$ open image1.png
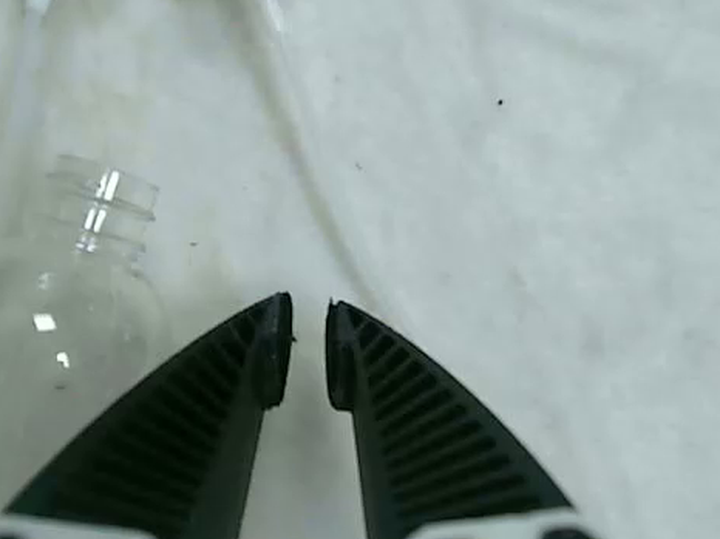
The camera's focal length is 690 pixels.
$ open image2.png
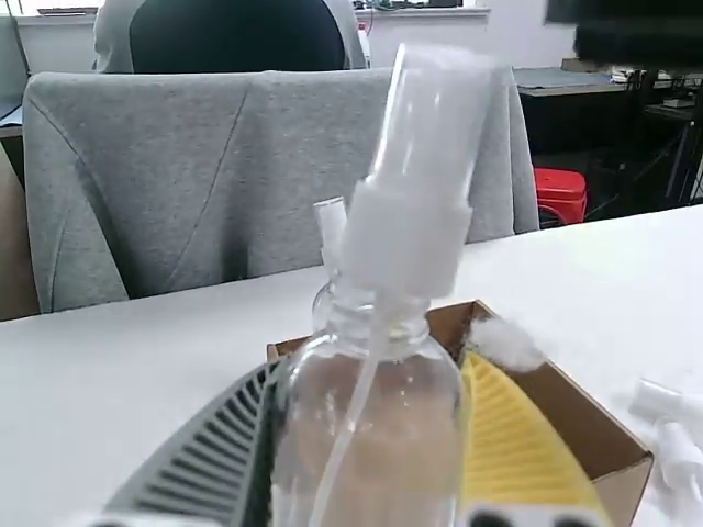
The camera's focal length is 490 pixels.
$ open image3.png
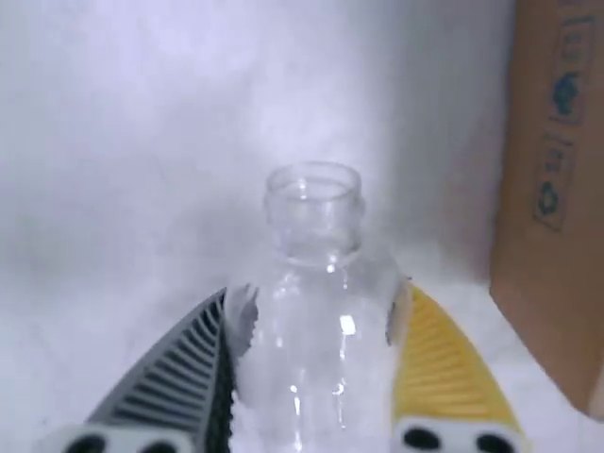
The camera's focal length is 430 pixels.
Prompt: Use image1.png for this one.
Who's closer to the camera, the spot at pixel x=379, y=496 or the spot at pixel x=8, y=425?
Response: the spot at pixel x=379, y=496

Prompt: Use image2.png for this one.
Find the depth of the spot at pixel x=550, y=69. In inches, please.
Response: 82.4 inches

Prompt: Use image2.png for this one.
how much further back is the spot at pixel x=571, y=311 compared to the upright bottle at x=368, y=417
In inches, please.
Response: 13.2 inches

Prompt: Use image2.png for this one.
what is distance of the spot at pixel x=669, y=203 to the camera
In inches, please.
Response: 63.2 inches

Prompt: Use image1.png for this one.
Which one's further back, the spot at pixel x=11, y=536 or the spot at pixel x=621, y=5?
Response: the spot at pixel x=621, y=5

